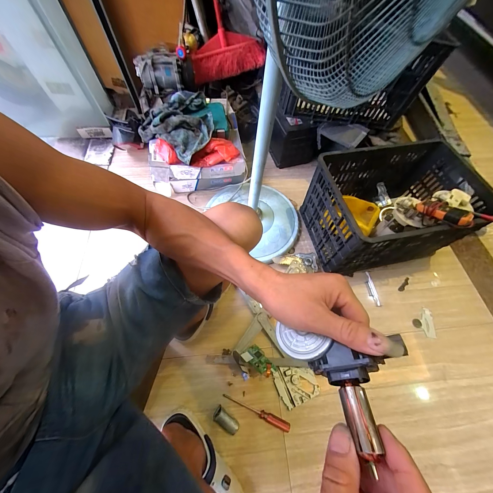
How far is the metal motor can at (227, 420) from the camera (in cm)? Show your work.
Edge pixels: (214, 410), (237, 432)
True size across the line of sight: about 8.5 cm
Size in pixels = sqrt((237 - 214)^2 + (432 - 410)^2) = 32 px
Focal length: about 210 px
Distance = focal length * true size / size in pixels = 210 * 8.5 / 32 = 55.8 cm
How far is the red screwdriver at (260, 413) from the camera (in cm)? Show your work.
Edge pixels: (223, 393), (290, 429)
True size across the line of sight: about 21.5 cm
Size in pixels = sqrt((290 - 223)^2 + (429 - 393)^2) = 76 px
Distance = focal length * true size / size in pixels = 210 * 21.5 / 76 = 59.4 cm
